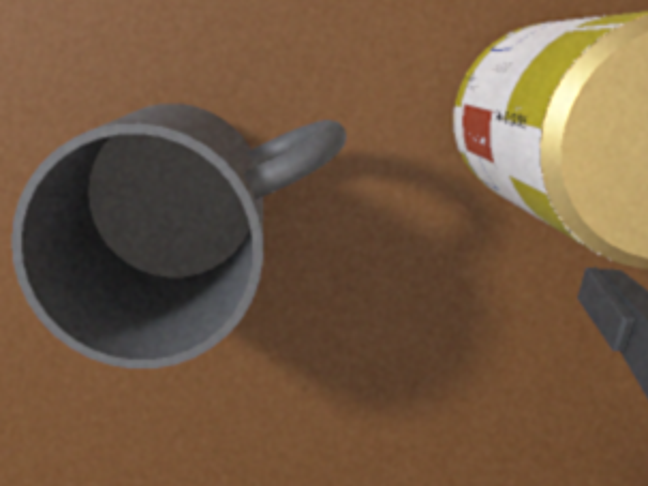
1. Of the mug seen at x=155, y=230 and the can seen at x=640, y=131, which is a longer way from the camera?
the mug
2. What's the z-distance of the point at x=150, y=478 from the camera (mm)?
357 millimetres
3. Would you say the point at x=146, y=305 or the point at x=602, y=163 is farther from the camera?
the point at x=146, y=305
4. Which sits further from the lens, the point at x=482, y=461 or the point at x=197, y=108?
the point at x=482, y=461
